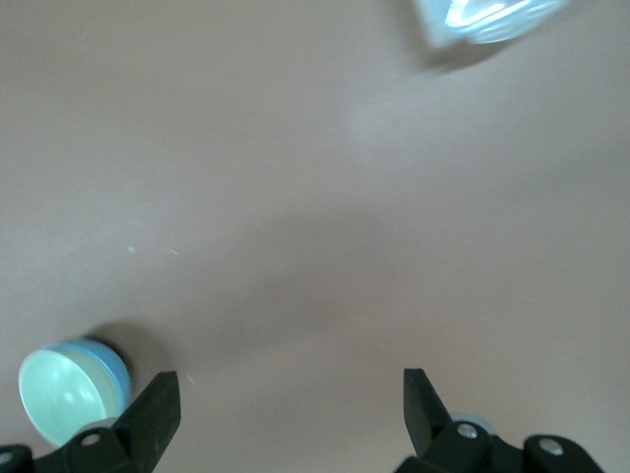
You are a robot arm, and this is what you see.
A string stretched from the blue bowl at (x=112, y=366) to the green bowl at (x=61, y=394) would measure 0.064 meters.
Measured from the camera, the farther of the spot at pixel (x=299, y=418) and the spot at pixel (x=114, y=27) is the spot at pixel (x=299, y=418).
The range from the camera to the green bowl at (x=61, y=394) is 0.457 meters.
